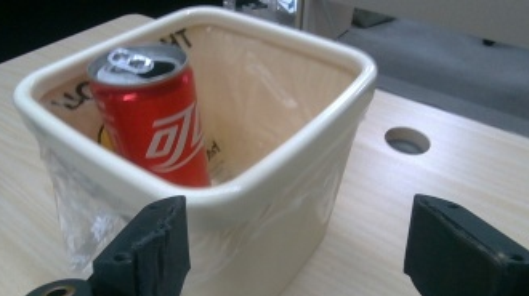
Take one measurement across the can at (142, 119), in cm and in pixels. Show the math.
Physical size ≈ 5.2 cm
Edges: (104, 125), (198, 111)
Size in pixels = sqrt((198 - 104)^2 + (125 - 111)^2) = 95 px
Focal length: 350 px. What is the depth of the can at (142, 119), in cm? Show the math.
Distance from the camera = focal length * physical size / size in pixels = 350 * 5.2 / 95 = 19.2 cm
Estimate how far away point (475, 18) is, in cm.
129.8
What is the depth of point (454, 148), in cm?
38.3
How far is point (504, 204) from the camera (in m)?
0.328
